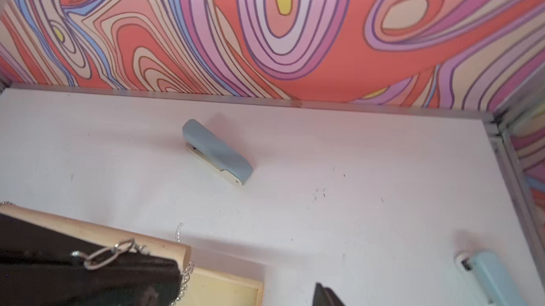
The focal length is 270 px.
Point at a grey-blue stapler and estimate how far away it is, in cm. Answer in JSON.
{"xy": [217, 153], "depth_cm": 48.4}
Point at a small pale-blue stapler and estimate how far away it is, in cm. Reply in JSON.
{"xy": [498, 293], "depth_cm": 34.8}
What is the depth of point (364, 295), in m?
0.399
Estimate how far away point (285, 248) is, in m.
0.444
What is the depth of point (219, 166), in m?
0.500
